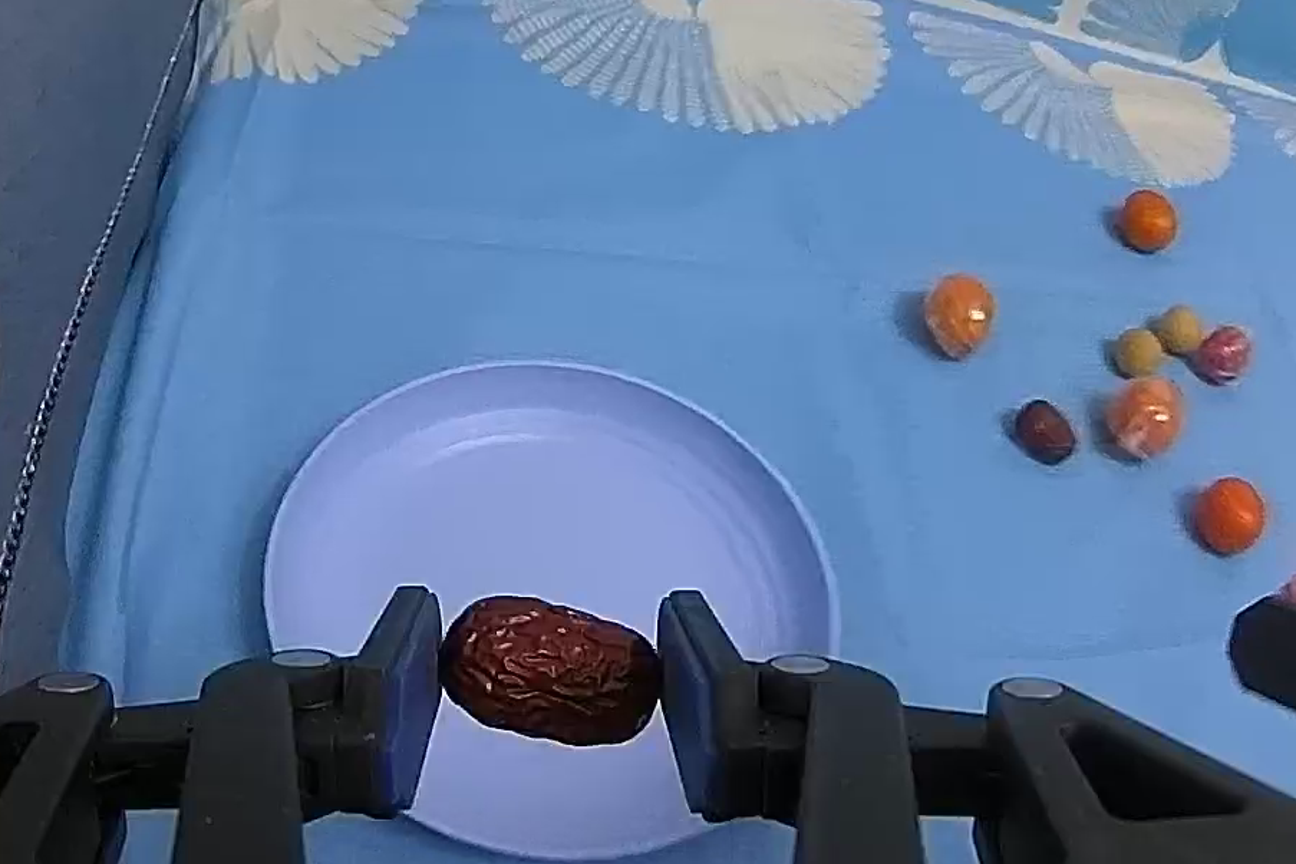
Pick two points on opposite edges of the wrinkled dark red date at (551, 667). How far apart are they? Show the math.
Actual size: about 1.7 cm
Opposite edges: (532, 736), (568, 609)
Size in pixels = sqrt((568 - 532)^2 + (736 - 609)^2) = 132 px
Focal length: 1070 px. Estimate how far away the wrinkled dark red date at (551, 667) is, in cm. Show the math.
Distance from the camera = focal length * actual size / size in pixels = 1070 * 1.7 / 132 = 13.8 cm
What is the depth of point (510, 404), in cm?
42.8
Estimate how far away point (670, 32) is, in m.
0.653
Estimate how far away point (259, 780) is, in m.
0.079
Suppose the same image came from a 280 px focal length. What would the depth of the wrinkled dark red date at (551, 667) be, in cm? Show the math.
Distance from the camera = focal length * actual size / size in pixels = 280 * 1.7 / 132 = 3.6 cm
